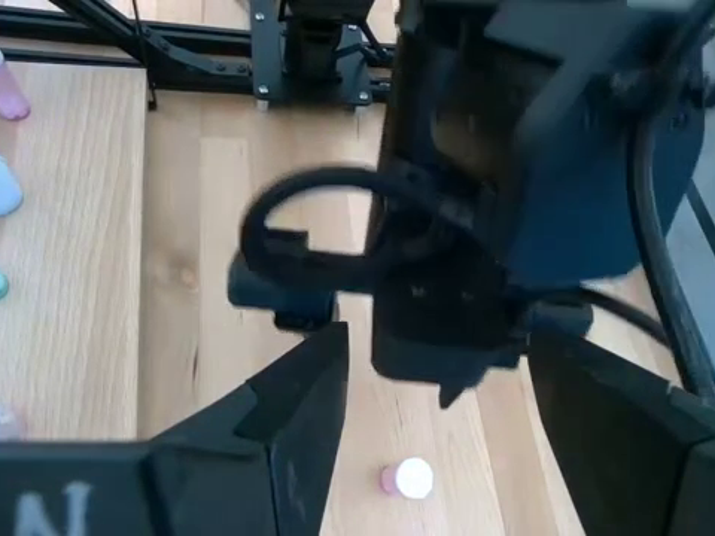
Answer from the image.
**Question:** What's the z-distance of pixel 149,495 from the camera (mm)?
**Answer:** roughly 38 mm

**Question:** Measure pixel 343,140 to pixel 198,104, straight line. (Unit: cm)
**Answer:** roughly 15.5 cm

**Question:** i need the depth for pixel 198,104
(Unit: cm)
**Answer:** roughly 51.1 cm

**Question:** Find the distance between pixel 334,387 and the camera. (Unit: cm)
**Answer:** roughly 9.7 cm

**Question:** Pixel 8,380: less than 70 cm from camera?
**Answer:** yes

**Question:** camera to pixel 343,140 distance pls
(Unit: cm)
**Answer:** roughly 52.7 cm

